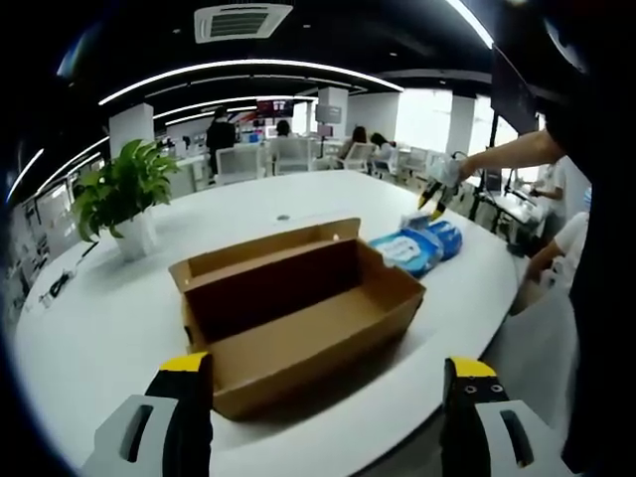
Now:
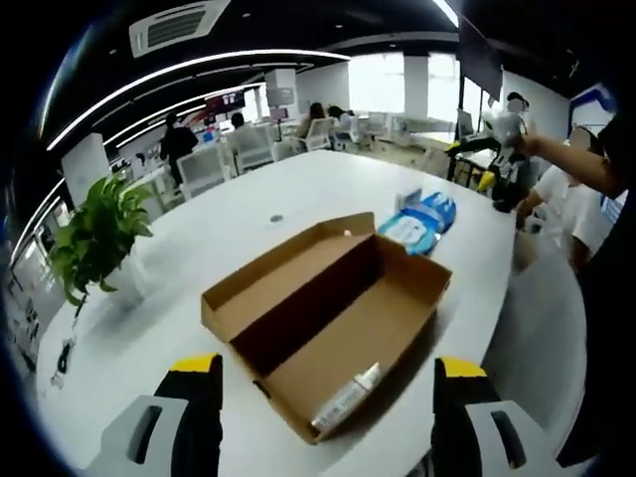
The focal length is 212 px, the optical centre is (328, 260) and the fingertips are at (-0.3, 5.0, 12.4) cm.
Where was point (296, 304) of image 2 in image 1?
[259, 282]
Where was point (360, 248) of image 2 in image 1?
[337, 249]
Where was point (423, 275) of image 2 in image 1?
[396, 288]
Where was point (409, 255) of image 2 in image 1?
[387, 267]
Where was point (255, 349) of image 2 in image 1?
[209, 309]
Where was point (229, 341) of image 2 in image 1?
[184, 292]
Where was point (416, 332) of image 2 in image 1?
[360, 335]
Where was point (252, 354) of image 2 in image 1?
[204, 312]
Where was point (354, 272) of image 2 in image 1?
[327, 271]
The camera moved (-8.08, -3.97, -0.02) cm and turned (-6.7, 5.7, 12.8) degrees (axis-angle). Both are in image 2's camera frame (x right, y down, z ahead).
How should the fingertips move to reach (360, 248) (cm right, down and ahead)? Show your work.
Same point in image 1: (337, 249)
Lens distortion: small
With the camera's turn undone = (337, 249) rotated by (6.7, -5.7, -12.8) degrees = (311, 225)
Shift in x = 311 - 360 = -49 px
Pixels from centre = 311 - 328 = -17 px
Depth = (focal length * move right - pixels from centre * move ahead) / shift = (212 * (-8.08) - (-17) * (-0.02)) / (-49) = (-1712.96 - 0.34) / (-49) = -1713.3 / (-49) = 35.0 cm
Right of the camera = (x - centre x) * depth / focal length = (360 - 328) * 35.0 / 212 = 5.3 cm
Down from the camera = (y - centre y) * depth / focal length = (248 - 260) * 35.0 / 212 = -2.0 cm
Offset = (right, down, depth) - fingertips = (5.3, -2.0, 35.0) - (-0.3, 5.0, 12.4) = (5.6, -7.0, 22.6) cm
Between the fingers? no
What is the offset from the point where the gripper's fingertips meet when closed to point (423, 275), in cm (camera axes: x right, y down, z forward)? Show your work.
Same point in image 1: (396, 288)
Lens distortion: too large to triangulate
Depth by eye ~ 32.8 cm
Right of the camera ~ 15.9 cm
Down from the camera ~ 2.5 cm
Offset = (right, down, depth) - fingertips = (15.9, 2.5, 32.8) - (-0.3, 5.0, 12.4) = (16.2, -2.5, 20.4) cm
Between the fingers? no
